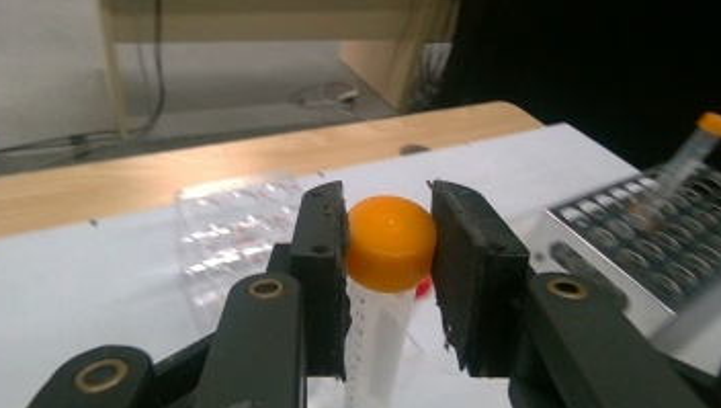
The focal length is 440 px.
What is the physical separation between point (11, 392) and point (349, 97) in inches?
75.86

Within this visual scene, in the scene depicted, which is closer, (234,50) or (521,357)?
(521,357)

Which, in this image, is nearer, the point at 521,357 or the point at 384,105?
the point at 521,357

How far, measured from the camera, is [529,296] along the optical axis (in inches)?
2.86

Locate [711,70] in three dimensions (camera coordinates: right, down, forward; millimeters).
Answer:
(706, -268, 926)

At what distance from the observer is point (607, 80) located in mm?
1128

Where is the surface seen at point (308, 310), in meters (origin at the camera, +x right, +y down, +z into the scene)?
(-0.009, 0.019, 0.078)

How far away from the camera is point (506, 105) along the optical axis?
0.69m

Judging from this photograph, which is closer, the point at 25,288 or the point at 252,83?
the point at 25,288

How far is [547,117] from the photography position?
131.3cm

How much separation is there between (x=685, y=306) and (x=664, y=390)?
0.29m

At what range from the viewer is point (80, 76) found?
1.75m

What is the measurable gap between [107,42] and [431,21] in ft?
3.78

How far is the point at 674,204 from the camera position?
379 mm

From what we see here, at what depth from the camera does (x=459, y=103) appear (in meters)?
1.61

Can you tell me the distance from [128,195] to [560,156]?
1.593ft

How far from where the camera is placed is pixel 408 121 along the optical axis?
1.940 feet

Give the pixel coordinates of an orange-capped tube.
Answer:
(382, 316)
